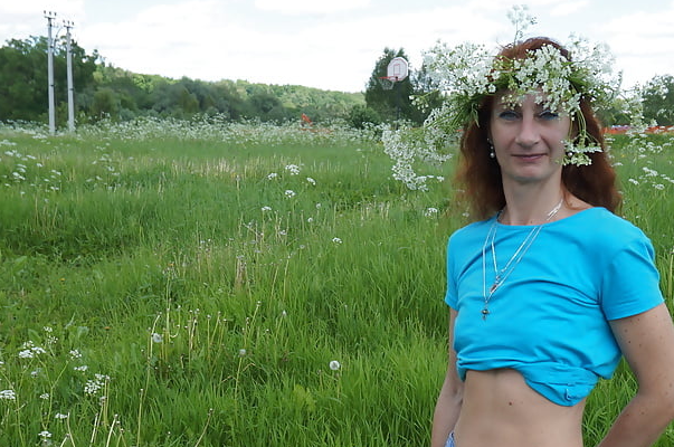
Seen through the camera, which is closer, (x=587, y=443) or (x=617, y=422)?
(x=617, y=422)

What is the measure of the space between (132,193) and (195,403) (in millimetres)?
5808

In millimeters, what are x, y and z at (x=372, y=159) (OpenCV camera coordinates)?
(690, -1206, 13938)

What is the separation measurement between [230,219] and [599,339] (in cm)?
659

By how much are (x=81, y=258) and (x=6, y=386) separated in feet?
10.7

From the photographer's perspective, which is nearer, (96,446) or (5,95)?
(96,446)

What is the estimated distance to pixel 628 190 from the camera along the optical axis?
7088mm

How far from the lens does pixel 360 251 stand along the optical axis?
18.7ft

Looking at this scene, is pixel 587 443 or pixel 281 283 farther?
pixel 281 283

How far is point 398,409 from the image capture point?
3.55 metres

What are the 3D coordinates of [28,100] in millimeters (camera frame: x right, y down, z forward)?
(-30262, -12075, 76982)

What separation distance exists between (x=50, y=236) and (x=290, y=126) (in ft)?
65.5

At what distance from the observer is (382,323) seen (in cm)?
469

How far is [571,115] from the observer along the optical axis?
1.84m

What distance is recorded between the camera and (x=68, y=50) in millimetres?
41414

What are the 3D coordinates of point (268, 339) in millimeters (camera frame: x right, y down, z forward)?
(-412, 709, 4515)

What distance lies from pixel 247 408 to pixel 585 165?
243 cm

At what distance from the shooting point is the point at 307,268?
547cm

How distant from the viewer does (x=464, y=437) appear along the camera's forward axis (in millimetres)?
1778

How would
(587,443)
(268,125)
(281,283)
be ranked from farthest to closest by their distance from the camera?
1. (268,125)
2. (281,283)
3. (587,443)

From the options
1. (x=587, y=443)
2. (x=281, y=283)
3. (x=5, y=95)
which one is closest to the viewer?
(x=587, y=443)

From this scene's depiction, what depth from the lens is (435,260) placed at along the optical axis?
5280 millimetres

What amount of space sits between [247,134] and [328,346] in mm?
19031
